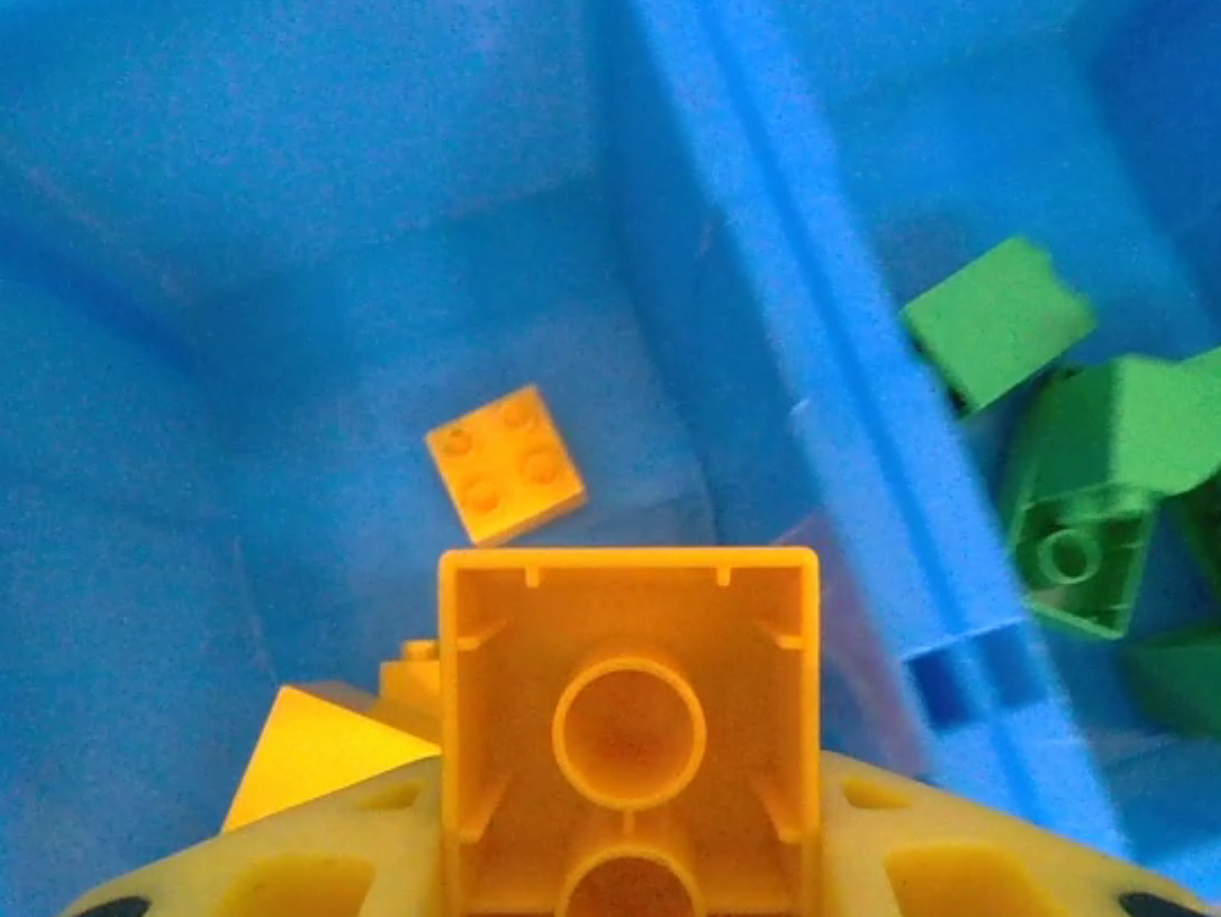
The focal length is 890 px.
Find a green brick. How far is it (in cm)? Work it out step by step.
Position in the image: (1003, 316)
Edge pixels: (965, 269), (1033, 372)
Size in the image = √((1033 - 965)² + (372 - 269)²) = 123 px
Real size ≈ 3.1 cm
Depth = focal length × real size / size in the image = 890 × 3.1 / 123 = 22.4 cm
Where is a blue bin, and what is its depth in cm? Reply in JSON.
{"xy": [1093, 95], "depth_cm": 26.4}
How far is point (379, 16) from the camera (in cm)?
18.2
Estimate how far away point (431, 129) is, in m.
0.219
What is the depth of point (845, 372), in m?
0.135
